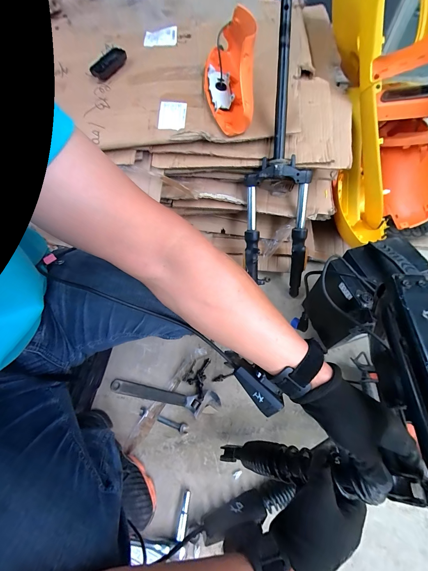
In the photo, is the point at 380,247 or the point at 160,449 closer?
the point at 380,247

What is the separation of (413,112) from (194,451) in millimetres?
1089

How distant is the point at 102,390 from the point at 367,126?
1073 mm

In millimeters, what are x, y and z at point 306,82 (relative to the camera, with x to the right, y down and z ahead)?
(255, -560, 674)

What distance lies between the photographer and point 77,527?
0.214 metres

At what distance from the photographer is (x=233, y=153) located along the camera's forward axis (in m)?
0.641

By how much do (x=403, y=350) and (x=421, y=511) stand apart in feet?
1.944

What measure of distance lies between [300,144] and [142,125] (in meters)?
0.415

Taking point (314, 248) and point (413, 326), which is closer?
point (413, 326)

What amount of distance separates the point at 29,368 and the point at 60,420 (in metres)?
0.096

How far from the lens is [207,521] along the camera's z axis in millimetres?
264

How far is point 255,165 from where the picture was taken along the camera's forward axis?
652mm

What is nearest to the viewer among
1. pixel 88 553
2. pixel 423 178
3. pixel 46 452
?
pixel 88 553

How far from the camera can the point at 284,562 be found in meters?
0.219

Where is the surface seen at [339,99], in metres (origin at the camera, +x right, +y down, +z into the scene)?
(0.349, -0.518, 0.682)

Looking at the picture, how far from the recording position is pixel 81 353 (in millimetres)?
448

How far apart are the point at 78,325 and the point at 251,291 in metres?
0.301

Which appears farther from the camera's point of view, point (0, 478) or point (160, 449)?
point (160, 449)

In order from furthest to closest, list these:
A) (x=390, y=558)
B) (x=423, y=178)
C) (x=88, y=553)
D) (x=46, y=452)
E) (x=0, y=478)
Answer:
(x=423, y=178)
(x=390, y=558)
(x=46, y=452)
(x=0, y=478)
(x=88, y=553)

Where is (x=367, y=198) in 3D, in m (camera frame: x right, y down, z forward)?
(0.493, -0.281, 0.789)

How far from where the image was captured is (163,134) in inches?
24.35

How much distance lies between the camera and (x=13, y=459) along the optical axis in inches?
10.17

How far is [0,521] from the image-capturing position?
21.0cm
